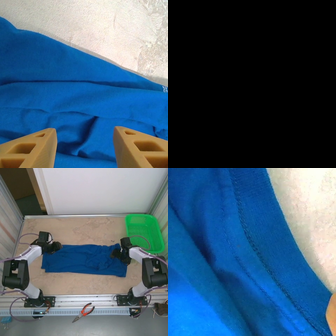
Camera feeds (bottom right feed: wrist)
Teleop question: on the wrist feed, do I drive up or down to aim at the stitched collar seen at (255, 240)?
up

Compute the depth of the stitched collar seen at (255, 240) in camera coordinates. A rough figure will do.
3 in

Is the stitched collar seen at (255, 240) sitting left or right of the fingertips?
right

